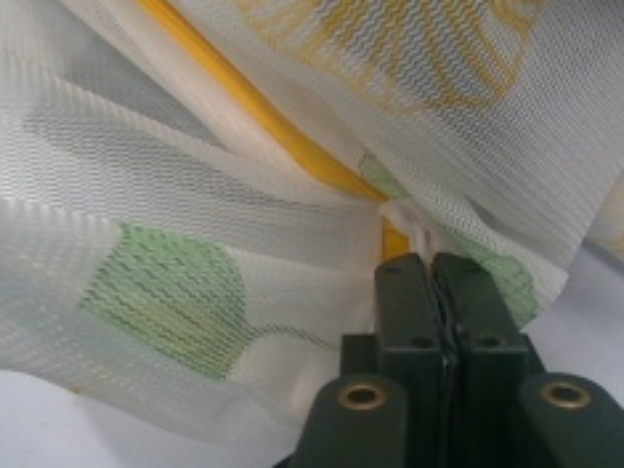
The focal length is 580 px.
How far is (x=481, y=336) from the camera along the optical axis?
0.075m

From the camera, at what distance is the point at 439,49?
99 mm

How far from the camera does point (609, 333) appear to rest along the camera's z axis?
0.466 ft

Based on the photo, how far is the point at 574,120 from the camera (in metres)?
0.093

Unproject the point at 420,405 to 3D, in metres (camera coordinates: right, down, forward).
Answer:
(0.015, 0.023, 0.075)

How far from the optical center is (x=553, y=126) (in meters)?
0.093

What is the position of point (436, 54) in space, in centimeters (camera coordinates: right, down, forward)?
(2.2, -3.1, 10.0)

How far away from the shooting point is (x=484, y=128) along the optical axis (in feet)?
0.302

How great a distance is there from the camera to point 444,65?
0.100m

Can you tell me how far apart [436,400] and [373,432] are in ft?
0.056

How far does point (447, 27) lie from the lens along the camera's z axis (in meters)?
0.096

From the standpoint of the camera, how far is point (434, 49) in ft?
0.326

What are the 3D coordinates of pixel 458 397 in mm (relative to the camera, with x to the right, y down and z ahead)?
(20, 22, 76)
